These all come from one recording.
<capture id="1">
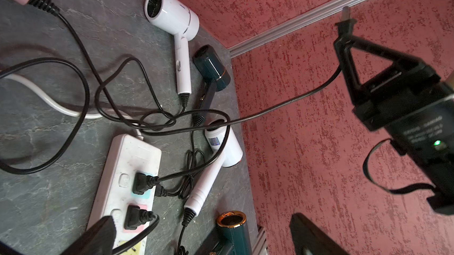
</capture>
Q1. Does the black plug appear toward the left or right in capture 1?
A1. Left

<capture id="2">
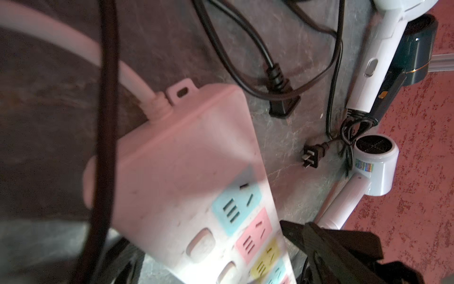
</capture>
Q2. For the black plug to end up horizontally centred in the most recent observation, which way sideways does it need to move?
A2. Left

